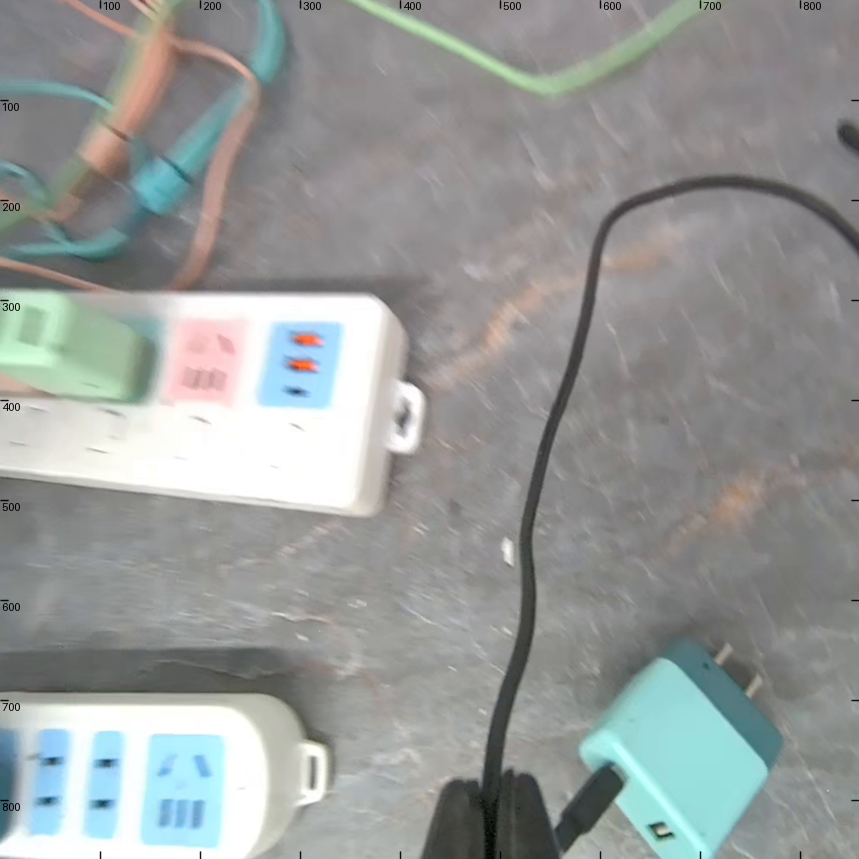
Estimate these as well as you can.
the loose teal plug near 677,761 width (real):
0.050 meters
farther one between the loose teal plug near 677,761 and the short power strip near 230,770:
the short power strip
